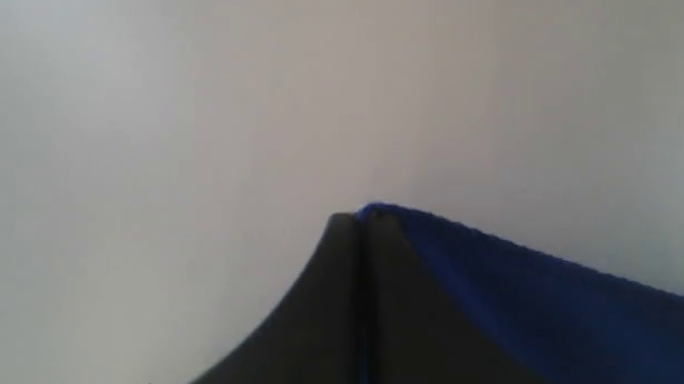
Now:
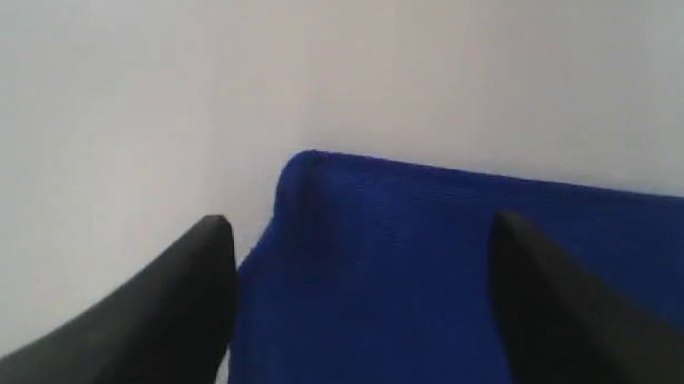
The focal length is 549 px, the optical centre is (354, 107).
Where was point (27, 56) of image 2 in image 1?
[116, 106]
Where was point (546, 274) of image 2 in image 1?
on the gripper
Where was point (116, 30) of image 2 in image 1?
[193, 87]
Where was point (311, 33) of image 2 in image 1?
[356, 91]
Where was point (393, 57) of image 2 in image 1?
[427, 113]
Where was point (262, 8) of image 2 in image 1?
[315, 71]
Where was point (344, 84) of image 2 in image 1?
[384, 134]
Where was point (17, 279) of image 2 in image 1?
[87, 299]
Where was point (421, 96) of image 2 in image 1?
[453, 146]
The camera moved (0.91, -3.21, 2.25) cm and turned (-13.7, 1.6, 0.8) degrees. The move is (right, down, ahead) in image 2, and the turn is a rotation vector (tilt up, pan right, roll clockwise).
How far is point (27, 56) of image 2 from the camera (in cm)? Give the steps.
Match in image 1: (116, 106)
Lens distortion: small
Without the rotation = (116, 106) rotated by (13.7, -1.6, -0.8) degrees = (89, -25)
Parallax in y = -25 - 56 = -81 px
Pixels from centre = -25 - 107 = -132 px
Depth = (focal length × move down - pixels from centre × move ahead) / parallax = (549 × (-3.21) - (-132) × 2.25) / (-81) = (-1762.29 - (-297)) / (-81) = -1465.29 / (-81) = 18.1 cm
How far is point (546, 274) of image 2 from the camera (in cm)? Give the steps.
Match in image 1: it moves with the camera, so can't triangulate
Estimated depth ≈ 8.9 cm
